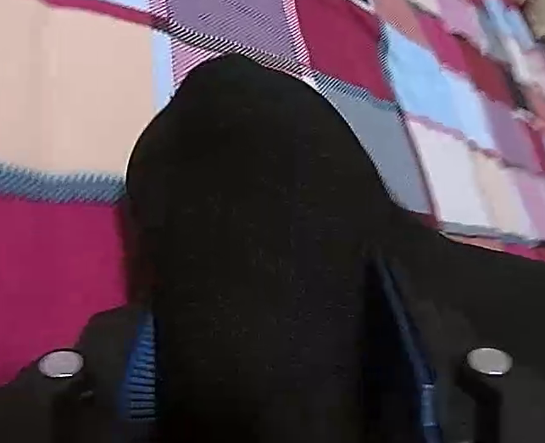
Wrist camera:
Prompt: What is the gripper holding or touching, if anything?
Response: The gripper has a piece of dark fabric between its fingers.

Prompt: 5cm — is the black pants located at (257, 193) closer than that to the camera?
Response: No

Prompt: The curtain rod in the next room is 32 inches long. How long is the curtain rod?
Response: The curtain rod is 32 inches long.

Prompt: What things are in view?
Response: A piece of dark fabric, a multicoloured checked cloth and the two gripper fingers are in view.

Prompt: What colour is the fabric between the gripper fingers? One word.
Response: Black

